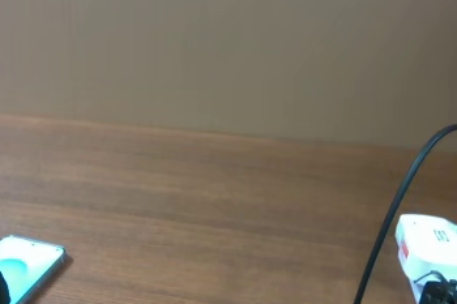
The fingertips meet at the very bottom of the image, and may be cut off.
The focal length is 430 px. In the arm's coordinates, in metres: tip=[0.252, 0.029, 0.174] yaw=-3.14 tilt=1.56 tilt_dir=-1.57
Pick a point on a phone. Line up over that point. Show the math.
Phone: at (28, 258)
Spot straight below the gripper: below the picture
Error right in the picture ≈ -0.158 m
Error up in the picture ≈ 0.218 m
Picture right, in the arm's axes = (cos(yaw), sin(yaw)) = (cos(-3.14), sin(-3.14)) = (-1.000, -0.002)
Picture up, in the arm's axes = (-sin(yaw), cos(yaw)) = (0.002, -1.000)
Move = error right × picture right + error up × picture up = -0.158 × (-1.000, -0.002) + 0.218 × (0.002, -1.000) = (0.158, -0.218) m
New position = tip + move = (0.252, 0.029) + (0.158, -0.218) = (0.410, -0.189) m
Length of the move = √(0.158² + (-0.218)²) = 0.269 m
Lined up already (within 0.02 m)? 0.269 ≥ 0.02, so no
